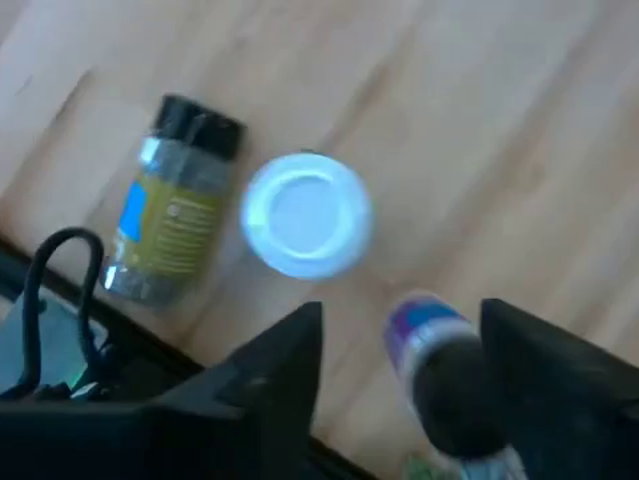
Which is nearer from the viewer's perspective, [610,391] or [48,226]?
[610,391]

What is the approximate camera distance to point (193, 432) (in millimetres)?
43

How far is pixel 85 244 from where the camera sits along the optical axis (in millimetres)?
268

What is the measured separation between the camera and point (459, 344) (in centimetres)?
18.0

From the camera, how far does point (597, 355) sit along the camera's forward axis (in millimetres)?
69

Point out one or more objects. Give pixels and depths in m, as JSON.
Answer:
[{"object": "white-capped jar", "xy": [308, 214], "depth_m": 0.154}, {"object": "black-capped jar", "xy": [175, 199], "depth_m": 0.221}, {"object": "dark-capped jar", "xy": [441, 380], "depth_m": 0.170}]

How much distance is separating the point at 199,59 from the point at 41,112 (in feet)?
0.311

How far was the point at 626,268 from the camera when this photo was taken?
10.40 inches

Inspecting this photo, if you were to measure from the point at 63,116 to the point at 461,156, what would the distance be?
0.769 ft

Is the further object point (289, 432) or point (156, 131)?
point (156, 131)

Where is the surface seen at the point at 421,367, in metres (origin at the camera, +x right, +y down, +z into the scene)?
(0.043, 0.054, 0.180)

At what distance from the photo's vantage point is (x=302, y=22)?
0.826 ft

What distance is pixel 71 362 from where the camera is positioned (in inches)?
9.52

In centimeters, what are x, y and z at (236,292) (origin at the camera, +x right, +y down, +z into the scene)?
(-5.0, 3.2, 27.0)

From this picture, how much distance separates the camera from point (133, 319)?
0.272 metres

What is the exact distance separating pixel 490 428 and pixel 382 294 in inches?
4.67

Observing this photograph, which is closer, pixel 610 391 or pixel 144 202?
pixel 610 391

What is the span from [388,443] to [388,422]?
0.015 meters
